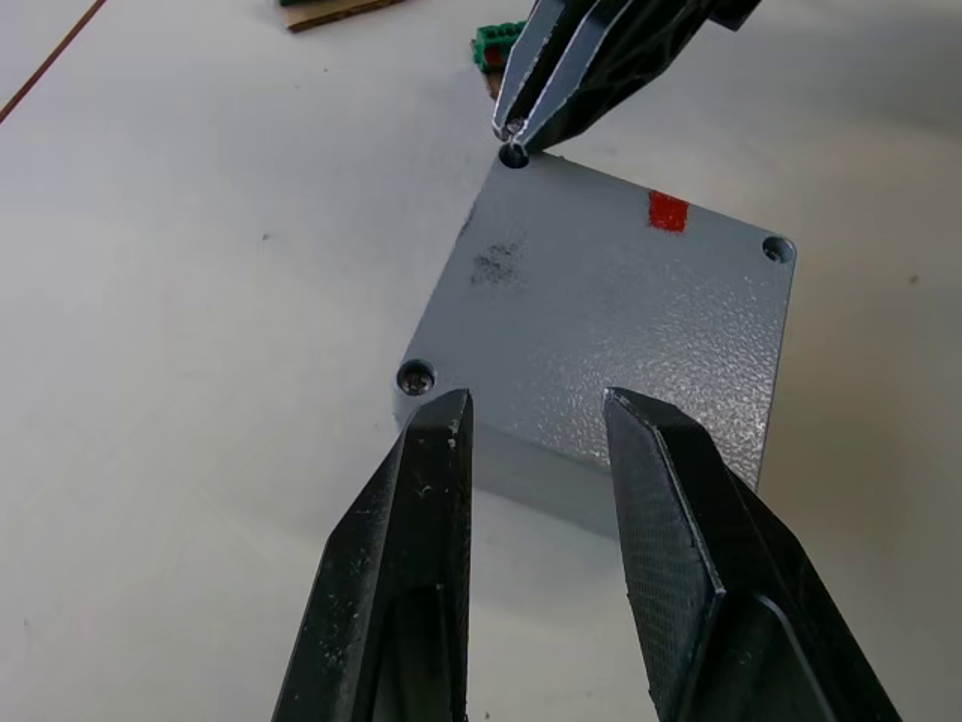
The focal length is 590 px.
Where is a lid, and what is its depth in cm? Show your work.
Location: (603, 316)
Edges: (432, 293), (769, 412)
Apparent size = √((769 - 432)² + (412 - 293)²) = 357 px
Actual size ≈ 7.5 cm
Distance from the camera = focal length × actual size / apparent size = 590 × 7.5 / 357 = 12.4 cm
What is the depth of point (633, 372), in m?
0.12
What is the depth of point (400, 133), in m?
0.21
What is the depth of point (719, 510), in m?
0.06
